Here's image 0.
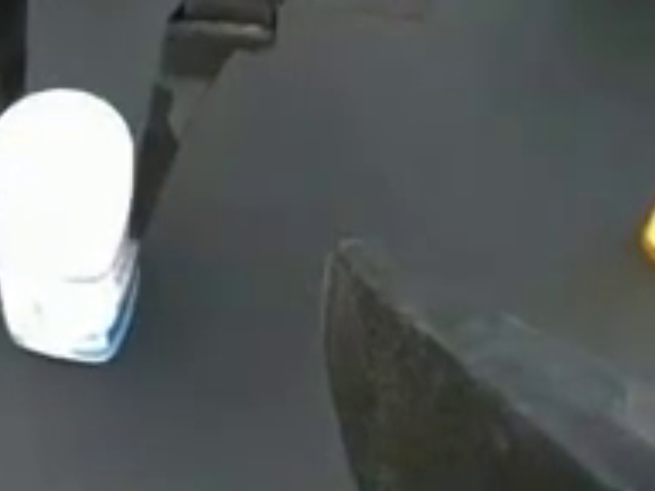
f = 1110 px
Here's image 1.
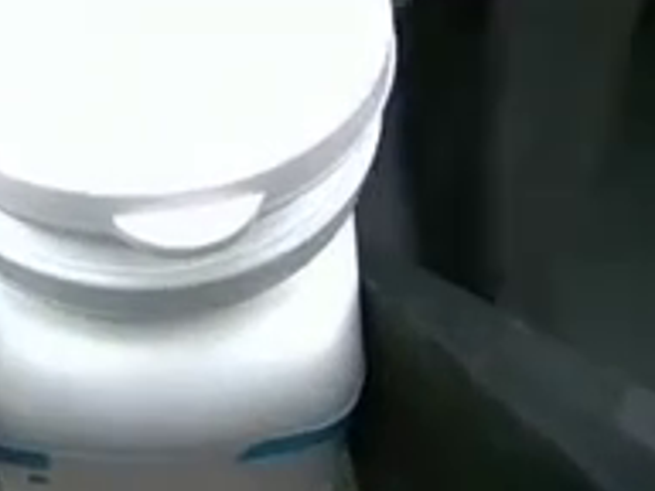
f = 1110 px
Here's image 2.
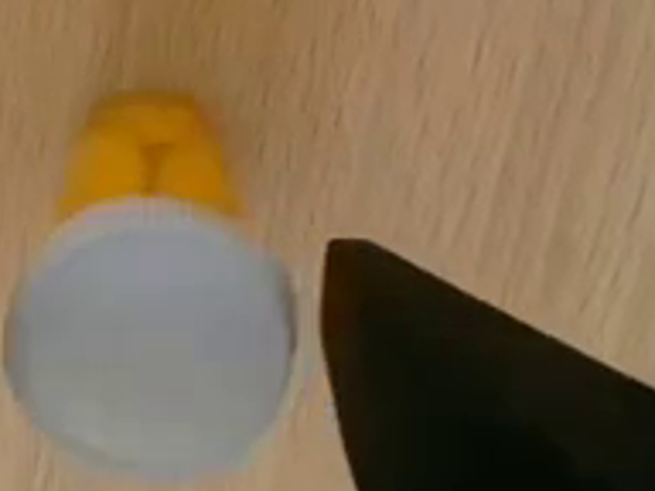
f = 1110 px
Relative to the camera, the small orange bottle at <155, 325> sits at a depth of ten centimetres.
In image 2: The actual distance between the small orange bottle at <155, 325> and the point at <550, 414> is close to four centimetres.
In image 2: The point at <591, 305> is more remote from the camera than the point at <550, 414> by ten centimetres.
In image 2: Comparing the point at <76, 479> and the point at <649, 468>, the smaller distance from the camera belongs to the point at <649, 468>.
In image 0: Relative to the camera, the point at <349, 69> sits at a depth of forty-three centimetres.
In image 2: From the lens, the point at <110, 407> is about ten centimetres away.
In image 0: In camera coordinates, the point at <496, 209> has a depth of forty centimetres.
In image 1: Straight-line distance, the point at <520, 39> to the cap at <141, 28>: seven centimetres.
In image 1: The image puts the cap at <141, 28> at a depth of eight centimetres.
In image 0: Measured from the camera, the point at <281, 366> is thirty-six centimetres away.
